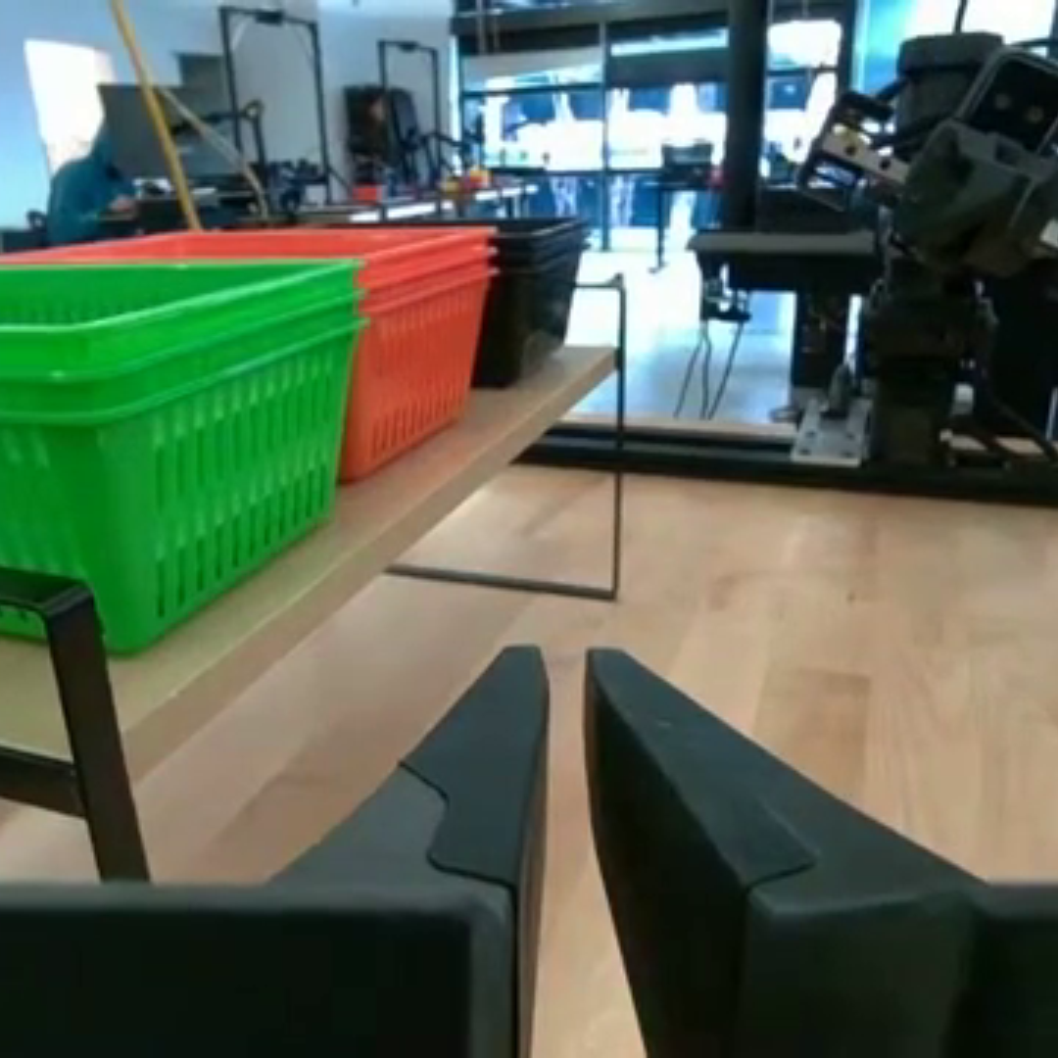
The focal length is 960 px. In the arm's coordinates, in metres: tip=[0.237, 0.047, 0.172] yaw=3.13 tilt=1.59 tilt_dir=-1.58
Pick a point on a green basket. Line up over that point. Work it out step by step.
Green basket: pixel (69, 339)
Where the gripper would land: below the image
Offset right in the image ≈ -0.087 m
Offset up in the image ≈ 0.086 m
Image right, in the arm's axes = (cos(yaw), sin(yaw)) = (cos(3.13), sin(3.13)) = (-1.000, 0.012)
Image up, in the arm's axes = (-sin(yaw), cos(yaw)) = (-0.012, -1.000)
Move = offset right × image right + offset up × image up = -0.087 × (-1.000, 0.012) + 0.086 × (-0.012, -1.000) = (0.086, -0.087) m
Goal = tip + move = (0.237, 0.047) + (0.086, -0.087) = (0.323, -0.040) m
Distance to move = √(0.086² + (-0.087)²) = 0.122 m
Lined up already (within 0.02 m)? 0.122 ≥ 0.02, so no
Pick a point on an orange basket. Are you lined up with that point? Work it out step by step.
Orange basket: pixel (421, 263)
Where the gripper would land: below the image
Offset right in the image ≈ -0.028 m
Offset up in the image ≈ 0.232 m
Image right, in the arm's axes = (cos(yaw), sin(yaw)) = (cos(3.13), sin(3.13)) = (-1.000, 0.012)
Image up, in the arm's axes = (-sin(yaw), cos(yaw)) = (-0.012, -1.000)
Move = offset right × image right + offset up × image up = -0.028 × (-1.000, 0.012) + 0.232 × (-0.012, -1.000) = (0.025, -0.232) m
Goal = tip + move = (0.237, 0.047) + (0.025, -0.232) = (0.262, -0.185) m
Distance to move = √(0.025² + (-0.232)²) = 0.233 m
Lined up (within 0.02 m)? 0.233 ≥ 0.02, so no
